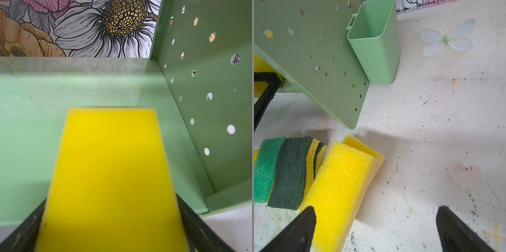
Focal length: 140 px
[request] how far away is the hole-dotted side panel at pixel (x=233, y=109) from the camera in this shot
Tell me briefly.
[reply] 9.9 cm from the camera.
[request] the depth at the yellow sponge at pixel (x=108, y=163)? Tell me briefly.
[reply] Maybe 8.4 cm.
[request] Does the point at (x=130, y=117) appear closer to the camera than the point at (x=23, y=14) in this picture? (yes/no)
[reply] Yes
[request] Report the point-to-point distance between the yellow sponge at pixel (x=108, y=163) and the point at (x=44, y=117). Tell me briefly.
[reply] The distance is about 9.5 cm.
